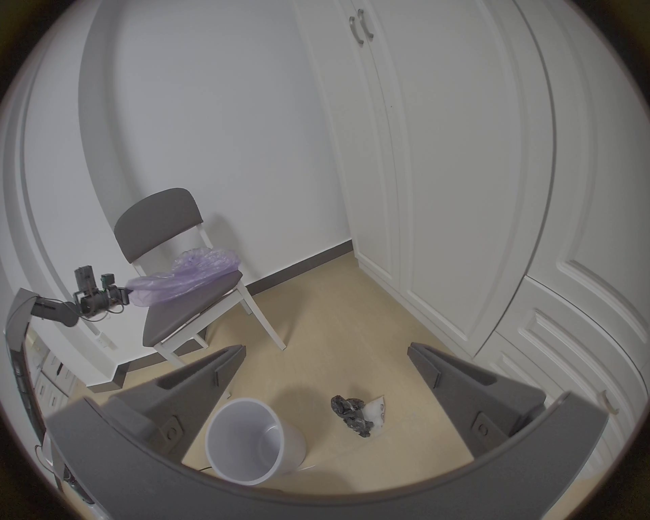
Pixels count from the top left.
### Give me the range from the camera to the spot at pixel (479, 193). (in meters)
0.27 meters

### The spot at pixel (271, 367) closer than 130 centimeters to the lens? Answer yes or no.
Yes

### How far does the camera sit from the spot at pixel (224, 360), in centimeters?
7 centimeters

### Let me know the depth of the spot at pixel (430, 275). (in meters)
0.52 meters

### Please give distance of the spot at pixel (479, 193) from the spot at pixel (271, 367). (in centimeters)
92 centimeters

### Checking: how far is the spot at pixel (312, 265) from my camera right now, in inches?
48 inches

